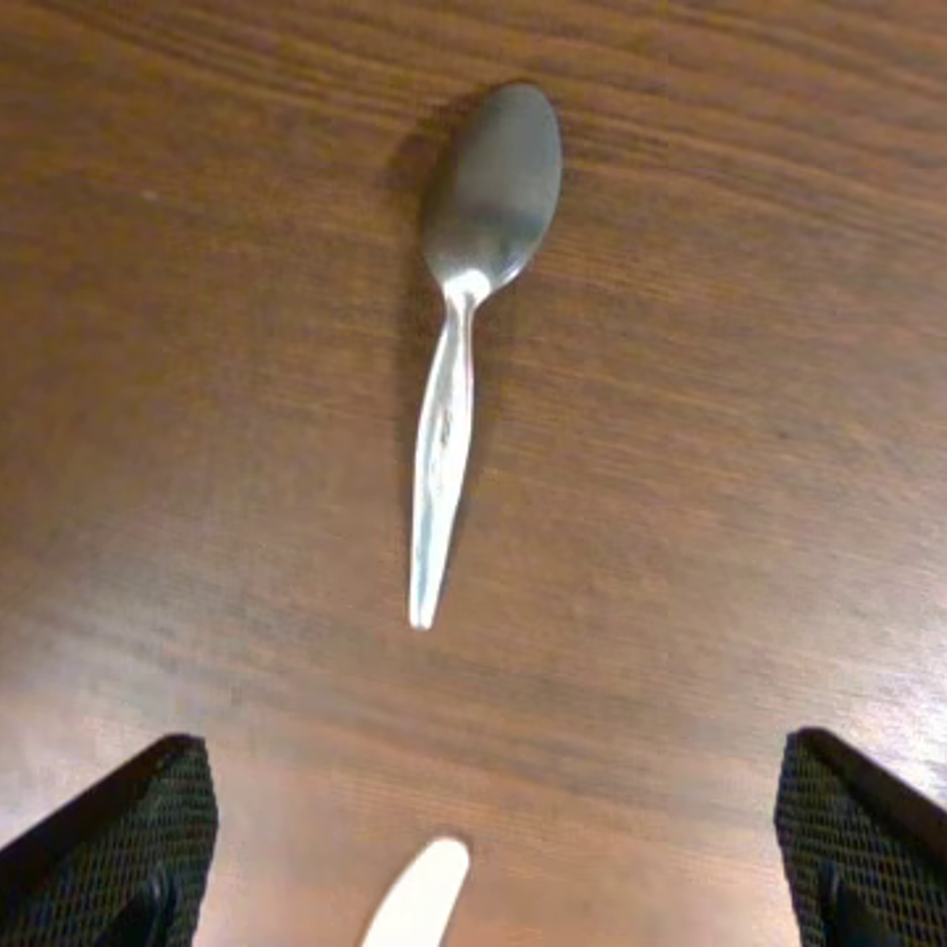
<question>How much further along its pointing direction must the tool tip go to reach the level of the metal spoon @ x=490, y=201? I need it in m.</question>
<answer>0.114 metres.</answer>
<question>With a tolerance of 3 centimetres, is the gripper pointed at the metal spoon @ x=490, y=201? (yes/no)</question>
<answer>No.</answer>
